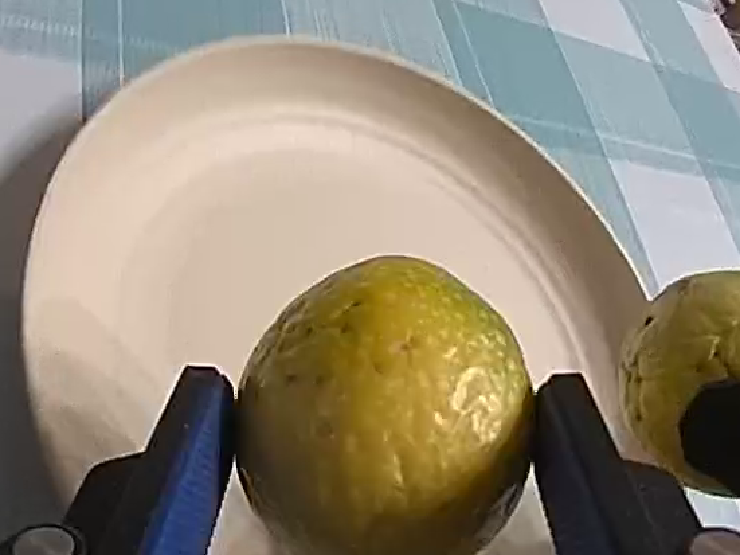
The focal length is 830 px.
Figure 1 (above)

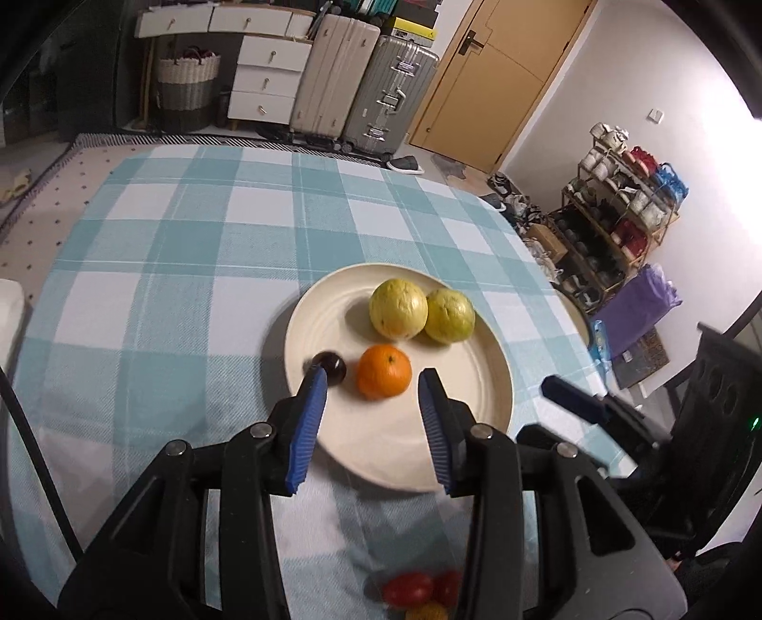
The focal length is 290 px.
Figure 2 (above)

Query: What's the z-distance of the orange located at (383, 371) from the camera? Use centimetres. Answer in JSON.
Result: {"estimate_cm": 24.1}
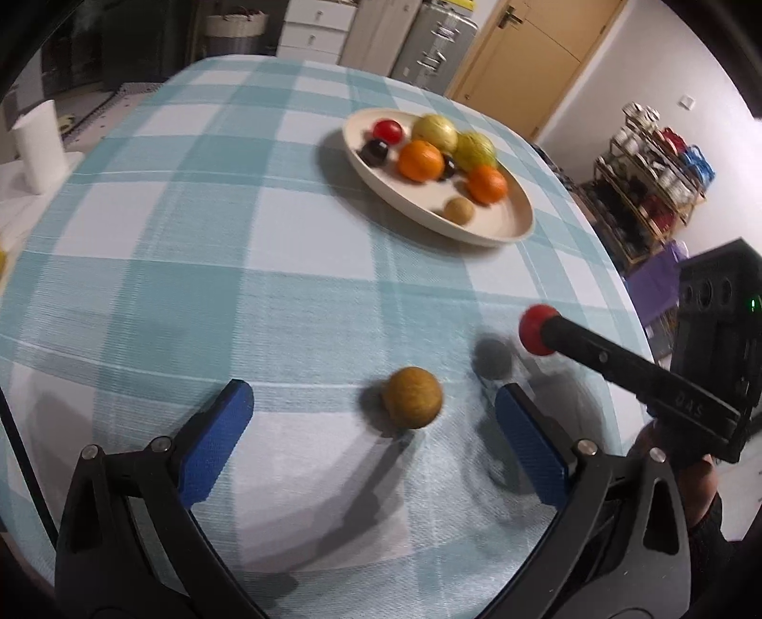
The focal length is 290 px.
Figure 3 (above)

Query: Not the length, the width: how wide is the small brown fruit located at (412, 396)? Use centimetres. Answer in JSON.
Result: {"estimate_cm": 3.3}
